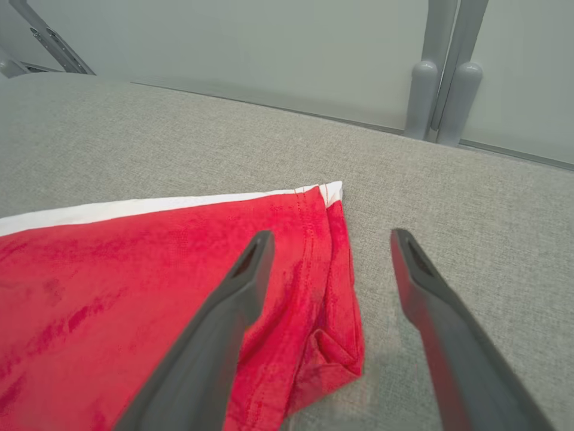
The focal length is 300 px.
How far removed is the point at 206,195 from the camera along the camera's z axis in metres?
0.24

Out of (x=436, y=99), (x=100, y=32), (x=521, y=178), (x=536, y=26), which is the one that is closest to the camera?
(x=521, y=178)

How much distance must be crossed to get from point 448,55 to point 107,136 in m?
0.46

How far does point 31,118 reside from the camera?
0.35 meters

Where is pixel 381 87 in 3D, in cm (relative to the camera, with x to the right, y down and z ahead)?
(17.3, -23.2, 51.8)

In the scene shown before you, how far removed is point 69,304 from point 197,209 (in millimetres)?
98

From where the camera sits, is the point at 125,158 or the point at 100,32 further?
the point at 100,32

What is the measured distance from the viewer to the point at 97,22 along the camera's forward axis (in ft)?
2.41

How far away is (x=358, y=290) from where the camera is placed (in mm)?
182

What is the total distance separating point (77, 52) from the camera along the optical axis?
35.44 inches

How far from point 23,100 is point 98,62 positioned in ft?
2.04

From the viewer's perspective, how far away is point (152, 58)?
2.491 ft

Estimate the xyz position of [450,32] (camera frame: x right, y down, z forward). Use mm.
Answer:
(232, -261, 389)

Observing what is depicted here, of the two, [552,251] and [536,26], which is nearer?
[552,251]

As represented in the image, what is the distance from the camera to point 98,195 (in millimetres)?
266

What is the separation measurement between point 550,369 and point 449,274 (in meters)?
0.07

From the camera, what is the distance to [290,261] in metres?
0.19

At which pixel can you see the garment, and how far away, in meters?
(118, 281), 0.198 meters
